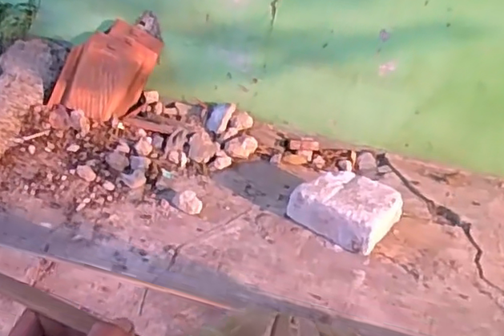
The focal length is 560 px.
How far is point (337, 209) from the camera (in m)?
1.377
